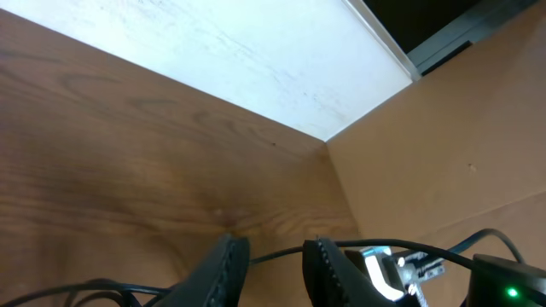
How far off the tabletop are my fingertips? The drop is 13.1 inches.
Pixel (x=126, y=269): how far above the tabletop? It's 0.0 inches up.
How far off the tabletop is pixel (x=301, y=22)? Its height is 10.6 inches.
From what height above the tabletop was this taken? The camera is at 15.7 inches.
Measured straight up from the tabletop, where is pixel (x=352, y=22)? It's 13.4 inches up.
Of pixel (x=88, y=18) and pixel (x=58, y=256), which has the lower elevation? It's pixel (x=58, y=256).
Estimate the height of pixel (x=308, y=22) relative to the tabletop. Its height is 11.0 inches.
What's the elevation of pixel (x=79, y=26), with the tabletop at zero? It's 1.1 inches up.
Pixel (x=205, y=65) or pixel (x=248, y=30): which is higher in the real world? Pixel (x=248, y=30) is higher.
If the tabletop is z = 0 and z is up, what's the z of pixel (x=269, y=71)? Its height is 5.4 inches.
